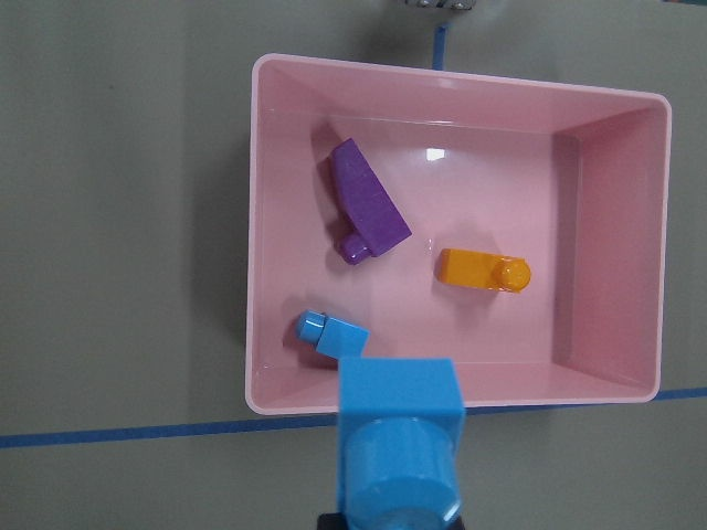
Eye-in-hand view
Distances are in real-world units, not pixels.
Work out how far the spot at pixel column 637, row 352 is from the spot at pixel column 607, row 170.
Around 16.3 centimetres.
Identify the one closer to the camera: the spot at pixel column 548, row 233 or the spot at pixel column 17, row 128.
The spot at pixel column 17, row 128, by the look of it.
Looking at this photo, what's the depth of the spot at pixel column 299, row 253?
Around 44.8 centimetres.
distance from camera to the spot at pixel column 440, row 469?
It's roughly 12.7 centimetres from the lens.
